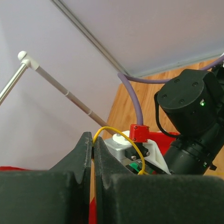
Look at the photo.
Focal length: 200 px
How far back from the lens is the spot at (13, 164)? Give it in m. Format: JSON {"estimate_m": 0.69}
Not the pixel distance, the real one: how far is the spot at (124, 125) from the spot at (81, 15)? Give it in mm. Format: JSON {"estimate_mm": 553}
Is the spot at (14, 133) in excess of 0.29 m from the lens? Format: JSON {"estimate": true}
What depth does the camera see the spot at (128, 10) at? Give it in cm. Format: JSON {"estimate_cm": 85}
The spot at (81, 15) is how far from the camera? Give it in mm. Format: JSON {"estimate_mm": 934}
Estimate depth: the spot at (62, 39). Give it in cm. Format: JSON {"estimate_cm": 91}
